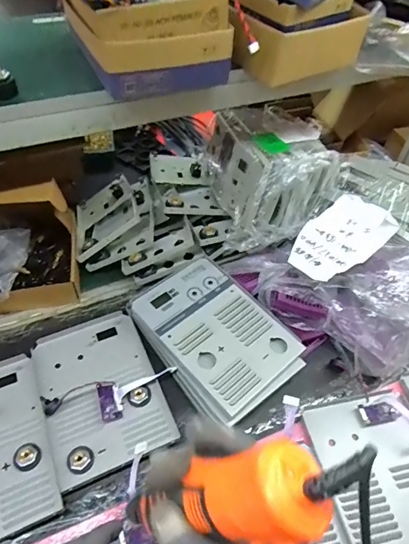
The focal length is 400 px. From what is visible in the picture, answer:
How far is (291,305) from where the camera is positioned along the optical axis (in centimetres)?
73.7

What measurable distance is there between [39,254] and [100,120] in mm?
375

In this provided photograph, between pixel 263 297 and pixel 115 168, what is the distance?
0.601 metres

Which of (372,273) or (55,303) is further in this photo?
(55,303)

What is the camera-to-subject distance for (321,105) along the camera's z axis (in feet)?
3.576

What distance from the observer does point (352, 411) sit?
2.211ft

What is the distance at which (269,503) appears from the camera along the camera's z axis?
0.650ft

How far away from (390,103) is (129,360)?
86.4 cm

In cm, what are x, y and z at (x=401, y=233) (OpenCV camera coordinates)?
(37.4, -7.3, 76.9)

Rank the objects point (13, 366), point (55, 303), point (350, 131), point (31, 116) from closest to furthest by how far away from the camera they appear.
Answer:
1. point (31, 116)
2. point (13, 366)
3. point (55, 303)
4. point (350, 131)

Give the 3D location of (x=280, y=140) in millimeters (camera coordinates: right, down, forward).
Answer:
(148, -255, 785)

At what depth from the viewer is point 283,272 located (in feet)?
2.505

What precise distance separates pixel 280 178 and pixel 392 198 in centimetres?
26.6

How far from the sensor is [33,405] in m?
0.658

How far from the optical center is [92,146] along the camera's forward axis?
105.4 centimetres

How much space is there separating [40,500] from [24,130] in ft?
1.660

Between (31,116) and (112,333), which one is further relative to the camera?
(112,333)

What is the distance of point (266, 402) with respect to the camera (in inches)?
27.22

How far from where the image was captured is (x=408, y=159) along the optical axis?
2.990 feet

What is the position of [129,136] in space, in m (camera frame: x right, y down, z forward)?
(-0.214, -0.387, 1.154)

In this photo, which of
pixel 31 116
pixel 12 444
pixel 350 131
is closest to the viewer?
pixel 31 116

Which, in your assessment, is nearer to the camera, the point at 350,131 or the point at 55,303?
the point at 55,303

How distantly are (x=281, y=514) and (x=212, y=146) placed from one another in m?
0.854
